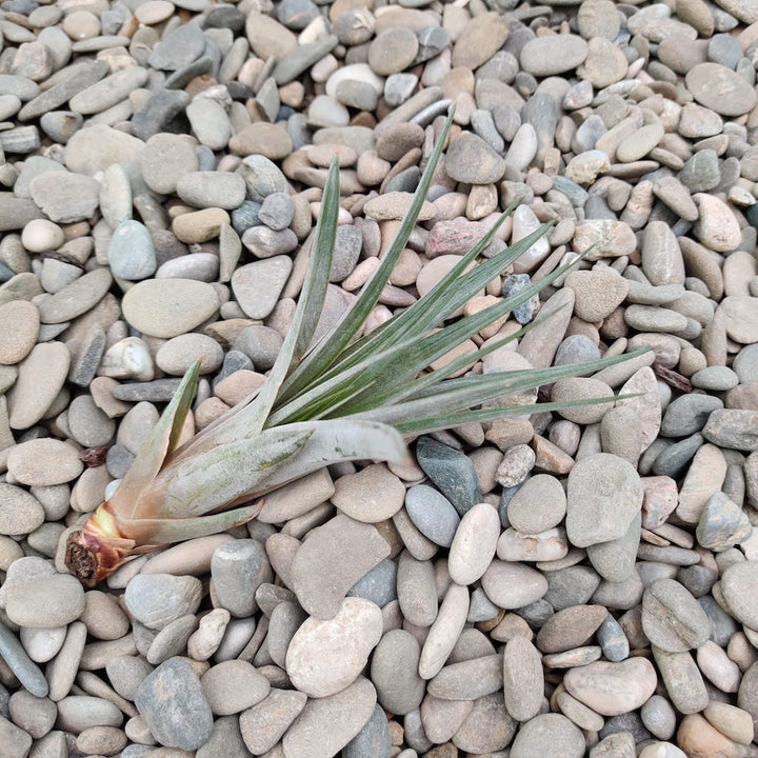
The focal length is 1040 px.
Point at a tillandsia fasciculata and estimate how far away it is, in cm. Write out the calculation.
Position in the image: (322, 398)
Edge pixels: (65, 558), (566, 267)
Size in the image = sqrt((566 - 65)^2 + (558 - 267)^2) = 579 px
True size: about 26.2 cm
Depth = focal length * true size / size in the image = 1040 * 26.2 / 579 = 47.1 cm
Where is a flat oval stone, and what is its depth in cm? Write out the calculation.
Position in the image: (334, 563)
Edge pixels: (300, 603), (367, 524)
Size in the image = sqrt((367 - 300)^2 + (603 - 524)^2) = 104 px
True size: about 4.8 cm
Depth = focal length * true size / size in the image = 1040 * 4.8 / 104 = 48.0 cm
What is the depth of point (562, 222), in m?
0.583
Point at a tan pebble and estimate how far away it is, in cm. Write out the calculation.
Position in the image: (334, 647)
Edge pixels: (295, 685), (376, 605)
Size in the image = sqrt((376 - 295)^2 + (685 - 605)^2) = 114 px
True size: about 5.1 cm
Depth = focal length * true size / size in the image = 1040 * 5.1 / 114 = 46.5 cm
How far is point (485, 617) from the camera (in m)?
0.488
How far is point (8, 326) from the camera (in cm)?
54.4
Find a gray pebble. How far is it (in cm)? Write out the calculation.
Position in the image: (175, 705)
Edge pixels: (159, 665), (193, 750)
Size in the image = sqrt((193 - 159)^2 + (750 - 665)^2) = 92 px
True size: about 3.9 cm
Depth = focal length * true size / size in the image = 1040 * 3.9 / 92 = 44.1 cm
